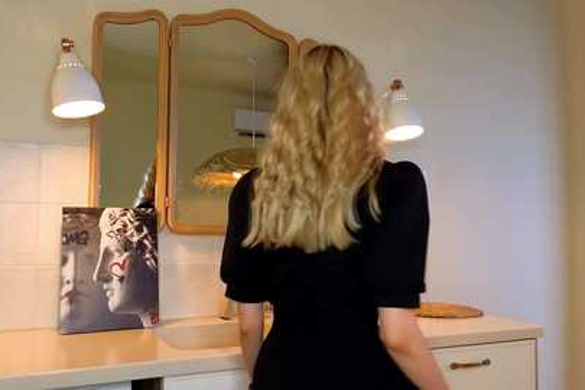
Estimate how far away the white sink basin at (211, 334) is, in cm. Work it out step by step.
Edges: (153, 332), (270, 327)
Physical size ≈ 35.8 cm
Apparent size = √((270 − 153)² + (332 − 327)²) = 117 px
Focal length ≈ 540 px
Depth = focal length × physical size / apparent size = 540 × 35.8 / 117 = 165.2 cm
